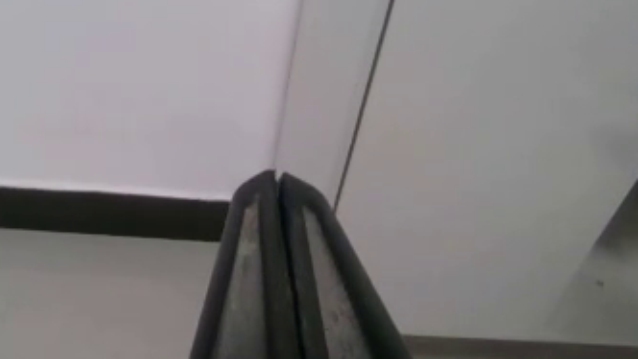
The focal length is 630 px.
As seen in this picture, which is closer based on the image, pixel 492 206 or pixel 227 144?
pixel 492 206

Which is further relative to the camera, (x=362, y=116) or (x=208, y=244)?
(x=208, y=244)

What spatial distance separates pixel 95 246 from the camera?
28.28 inches

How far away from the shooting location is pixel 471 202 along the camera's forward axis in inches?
19.50

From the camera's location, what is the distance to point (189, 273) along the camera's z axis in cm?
72.6

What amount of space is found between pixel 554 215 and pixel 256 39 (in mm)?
327

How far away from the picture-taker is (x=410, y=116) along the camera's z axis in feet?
1.422

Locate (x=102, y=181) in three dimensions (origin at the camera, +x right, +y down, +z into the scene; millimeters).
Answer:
(-258, 2, 709)

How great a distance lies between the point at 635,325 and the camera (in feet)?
2.176

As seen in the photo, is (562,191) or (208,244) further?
(208,244)

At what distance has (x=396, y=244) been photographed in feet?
1.670

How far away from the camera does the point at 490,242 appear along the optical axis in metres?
0.526

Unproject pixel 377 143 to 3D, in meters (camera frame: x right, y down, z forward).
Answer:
(0.038, -0.025, 0.441)

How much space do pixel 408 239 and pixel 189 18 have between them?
30.9cm

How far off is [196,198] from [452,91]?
1.317 ft

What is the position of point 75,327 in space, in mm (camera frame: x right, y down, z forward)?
(-266, 161, 637)

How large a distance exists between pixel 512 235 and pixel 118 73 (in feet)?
1.357

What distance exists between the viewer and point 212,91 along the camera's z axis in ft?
2.192

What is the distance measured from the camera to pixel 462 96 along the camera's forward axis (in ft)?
1.419

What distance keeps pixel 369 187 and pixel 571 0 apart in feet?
0.565

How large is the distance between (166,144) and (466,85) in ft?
1.250
